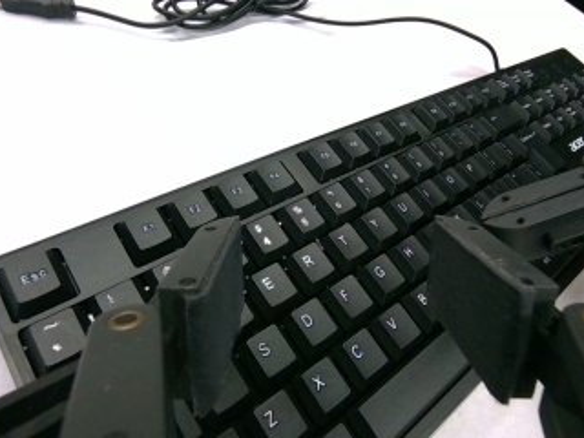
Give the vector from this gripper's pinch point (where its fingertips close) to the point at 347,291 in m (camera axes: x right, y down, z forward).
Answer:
(0.008, 0.020, 0.038)

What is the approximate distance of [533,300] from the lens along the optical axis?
0.225 ft

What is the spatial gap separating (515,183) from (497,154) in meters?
0.020

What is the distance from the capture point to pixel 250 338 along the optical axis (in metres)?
0.133

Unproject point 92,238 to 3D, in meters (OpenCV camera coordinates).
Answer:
(-0.070, 0.007, 0.141)

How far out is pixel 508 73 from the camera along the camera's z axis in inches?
10.97

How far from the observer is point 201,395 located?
0.240ft

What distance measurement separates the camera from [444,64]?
0.303m

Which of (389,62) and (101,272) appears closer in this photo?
(101,272)

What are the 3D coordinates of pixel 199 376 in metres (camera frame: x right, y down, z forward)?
(-0.017, 0.028, 0.072)

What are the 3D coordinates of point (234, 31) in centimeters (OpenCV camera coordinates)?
(-3.8, -12.3, 26.1)

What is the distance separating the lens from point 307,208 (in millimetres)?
166

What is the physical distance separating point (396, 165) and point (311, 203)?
55mm

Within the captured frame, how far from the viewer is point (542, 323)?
70 mm

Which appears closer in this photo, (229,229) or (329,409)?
(229,229)

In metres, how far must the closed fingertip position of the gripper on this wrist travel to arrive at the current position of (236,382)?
0.055

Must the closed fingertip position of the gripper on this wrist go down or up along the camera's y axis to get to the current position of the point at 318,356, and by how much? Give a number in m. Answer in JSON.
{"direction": "down", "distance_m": 0.041}

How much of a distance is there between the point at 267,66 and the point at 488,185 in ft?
0.489

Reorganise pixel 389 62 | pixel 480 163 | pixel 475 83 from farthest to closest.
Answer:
pixel 389 62 > pixel 475 83 > pixel 480 163

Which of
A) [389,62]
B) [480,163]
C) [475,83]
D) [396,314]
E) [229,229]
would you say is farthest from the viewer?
[389,62]

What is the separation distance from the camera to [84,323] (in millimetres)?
126

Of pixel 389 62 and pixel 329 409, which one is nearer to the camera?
pixel 329 409

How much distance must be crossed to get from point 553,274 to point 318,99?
0.160 meters

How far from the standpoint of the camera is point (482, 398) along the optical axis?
0.162m

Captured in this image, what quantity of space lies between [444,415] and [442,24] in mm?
267

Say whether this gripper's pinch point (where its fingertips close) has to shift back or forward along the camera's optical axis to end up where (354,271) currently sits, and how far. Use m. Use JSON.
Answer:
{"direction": "forward", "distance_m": 0.050}

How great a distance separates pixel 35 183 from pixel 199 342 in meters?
0.139
